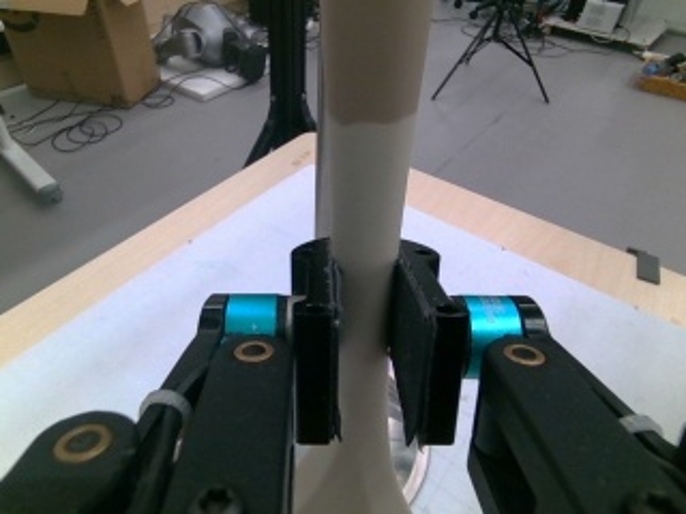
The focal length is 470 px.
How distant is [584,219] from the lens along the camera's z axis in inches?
64.14

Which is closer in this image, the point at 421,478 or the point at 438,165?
the point at 421,478

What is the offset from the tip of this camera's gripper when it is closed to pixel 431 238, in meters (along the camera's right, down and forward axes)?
(0.090, -0.027, 0.382)

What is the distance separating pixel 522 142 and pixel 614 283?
1.680 meters

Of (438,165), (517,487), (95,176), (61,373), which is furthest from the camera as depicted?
(438,165)

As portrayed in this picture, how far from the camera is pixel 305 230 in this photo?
0.492 metres

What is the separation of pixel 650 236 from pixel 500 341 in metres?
1.796

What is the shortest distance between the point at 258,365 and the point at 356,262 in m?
0.032

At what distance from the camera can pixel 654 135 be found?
2.114 m

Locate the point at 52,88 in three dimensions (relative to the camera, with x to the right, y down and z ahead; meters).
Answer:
(-1.338, -0.775, 2.050)

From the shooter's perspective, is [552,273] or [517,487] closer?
[517,487]

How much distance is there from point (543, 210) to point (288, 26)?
3.414ft

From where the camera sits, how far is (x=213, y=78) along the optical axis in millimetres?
2238

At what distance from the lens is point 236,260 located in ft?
1.474

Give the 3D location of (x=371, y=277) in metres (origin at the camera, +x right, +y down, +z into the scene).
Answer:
(0.005, 0.004, 0.092)

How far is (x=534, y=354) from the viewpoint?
73mm

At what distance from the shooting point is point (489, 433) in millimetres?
74

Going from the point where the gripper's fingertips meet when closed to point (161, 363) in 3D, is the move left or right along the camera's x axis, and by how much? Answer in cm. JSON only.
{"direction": "left", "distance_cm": 14.6}

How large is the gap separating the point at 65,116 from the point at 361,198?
230.1 cm

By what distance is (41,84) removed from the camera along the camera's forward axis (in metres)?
2.043

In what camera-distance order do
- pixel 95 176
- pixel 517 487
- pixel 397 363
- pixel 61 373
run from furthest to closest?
pixel 95 176
pixel 61 373
pixel 397 363
pixel 517 487

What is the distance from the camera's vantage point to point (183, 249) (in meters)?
0.455

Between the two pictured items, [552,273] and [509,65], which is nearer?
[552,273]

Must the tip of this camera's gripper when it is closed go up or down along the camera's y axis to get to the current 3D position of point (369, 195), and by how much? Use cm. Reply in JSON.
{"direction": "up", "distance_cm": 1.9}

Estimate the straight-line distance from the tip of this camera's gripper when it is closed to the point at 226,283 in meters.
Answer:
0.333

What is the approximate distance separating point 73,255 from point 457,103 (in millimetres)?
1798

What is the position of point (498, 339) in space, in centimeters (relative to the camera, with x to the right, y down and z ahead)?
(2.5, 1.3, 7.7)
